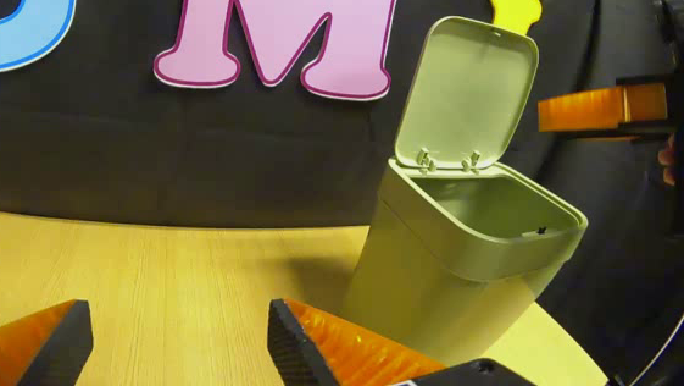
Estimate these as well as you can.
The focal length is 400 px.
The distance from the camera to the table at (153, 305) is 0.473 m.
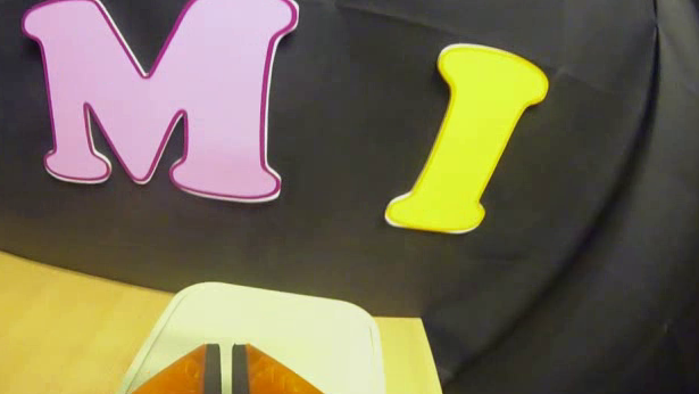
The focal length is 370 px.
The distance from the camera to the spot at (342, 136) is 0.436 m.
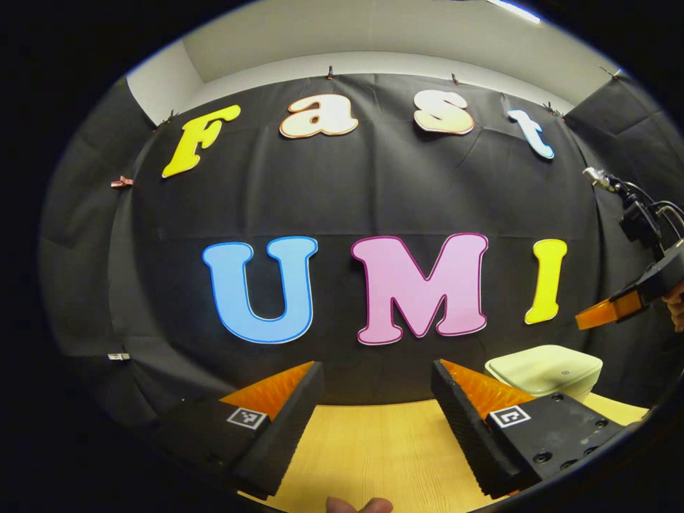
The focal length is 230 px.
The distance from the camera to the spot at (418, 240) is 0.561 m.
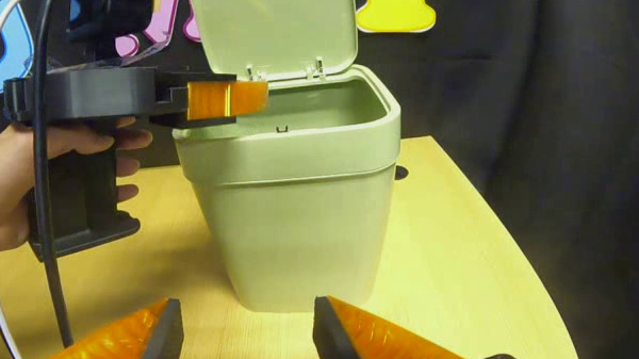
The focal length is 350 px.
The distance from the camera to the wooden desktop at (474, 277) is 0.424 m.
